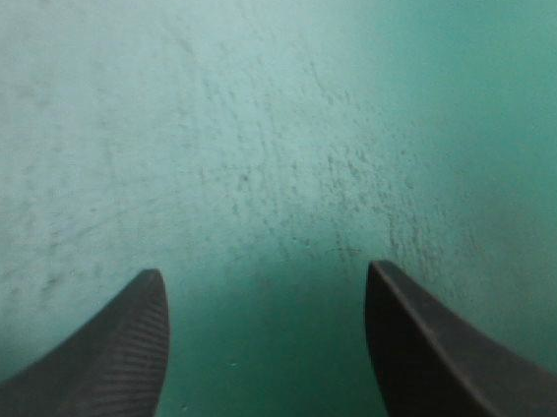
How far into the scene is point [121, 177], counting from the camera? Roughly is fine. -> approx. 24 centimeters
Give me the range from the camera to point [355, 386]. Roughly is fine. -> approx. 29 centimeters
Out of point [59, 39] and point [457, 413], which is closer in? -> point [457, 413]
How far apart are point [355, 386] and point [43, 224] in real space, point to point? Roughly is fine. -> approx. 19 centimeters
